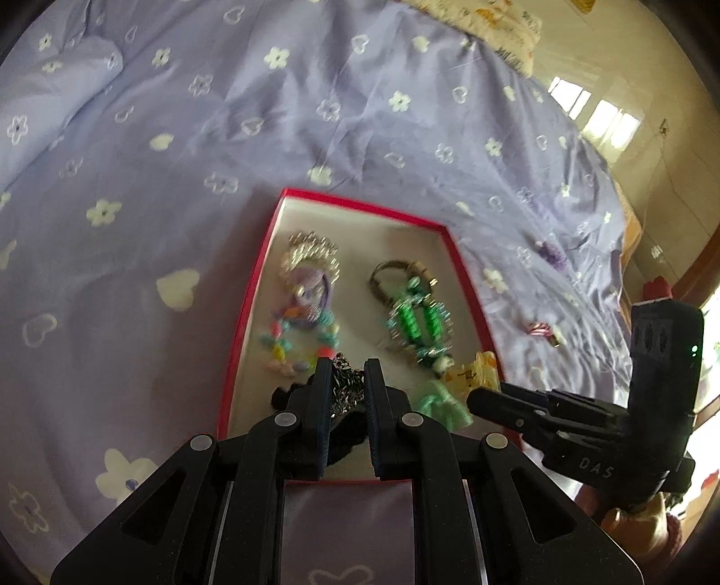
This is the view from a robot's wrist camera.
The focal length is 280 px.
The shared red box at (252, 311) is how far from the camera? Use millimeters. 203mm
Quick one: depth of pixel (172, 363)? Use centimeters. 16cm
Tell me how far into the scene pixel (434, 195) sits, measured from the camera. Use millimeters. 409mm
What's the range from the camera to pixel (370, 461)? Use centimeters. 16cm
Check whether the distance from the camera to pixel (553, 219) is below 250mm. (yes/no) no
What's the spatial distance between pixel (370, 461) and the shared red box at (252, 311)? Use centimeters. 14cm
